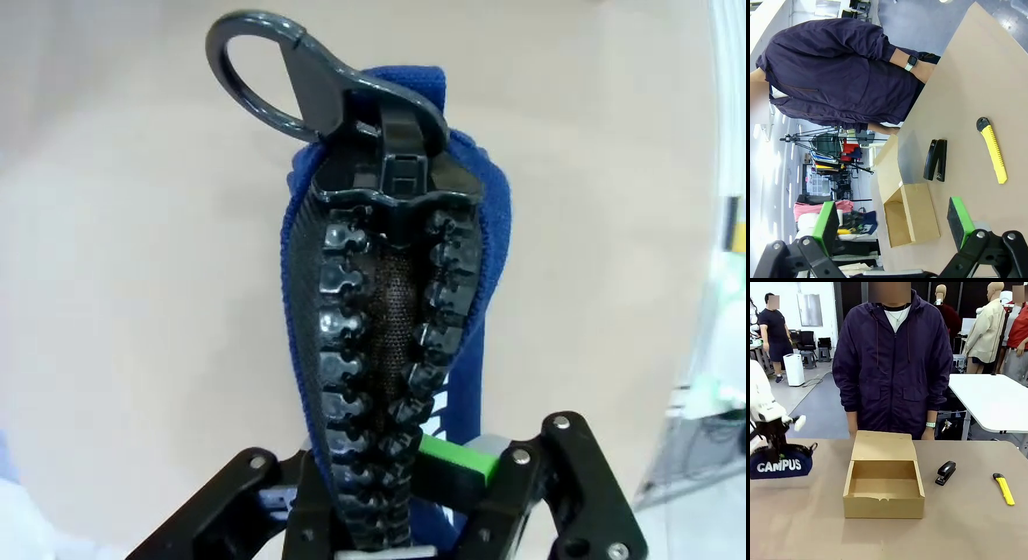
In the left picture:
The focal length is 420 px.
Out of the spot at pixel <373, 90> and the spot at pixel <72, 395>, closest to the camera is the spot at pixel <373, 90>.
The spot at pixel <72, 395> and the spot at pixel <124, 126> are 19.2 cm apart.
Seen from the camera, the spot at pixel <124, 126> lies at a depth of 21.3 cm.
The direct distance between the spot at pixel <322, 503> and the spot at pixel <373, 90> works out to 9.5 cm.
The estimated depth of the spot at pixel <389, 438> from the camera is 8.3 cm.
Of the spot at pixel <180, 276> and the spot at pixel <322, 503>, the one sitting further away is the spot at pixel <180, 276>.
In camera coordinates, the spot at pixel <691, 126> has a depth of 24.8 cm.
